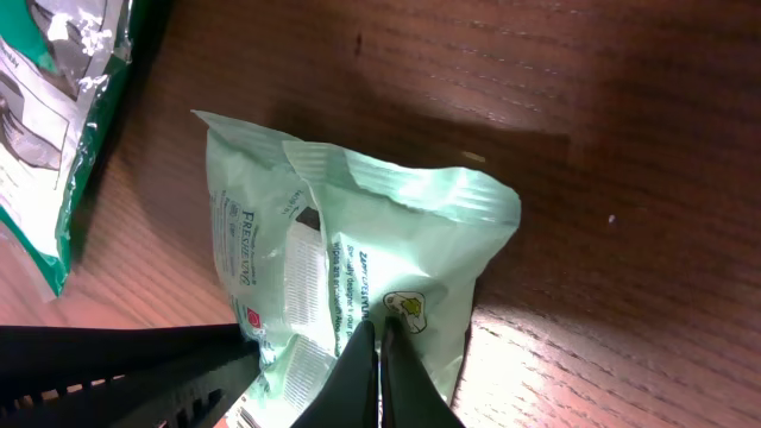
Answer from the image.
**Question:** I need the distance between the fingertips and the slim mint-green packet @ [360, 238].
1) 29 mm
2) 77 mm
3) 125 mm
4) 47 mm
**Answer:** 1)

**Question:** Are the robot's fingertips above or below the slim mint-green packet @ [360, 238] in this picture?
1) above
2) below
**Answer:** 2)

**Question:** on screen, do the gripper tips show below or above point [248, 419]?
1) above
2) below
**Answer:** 1)

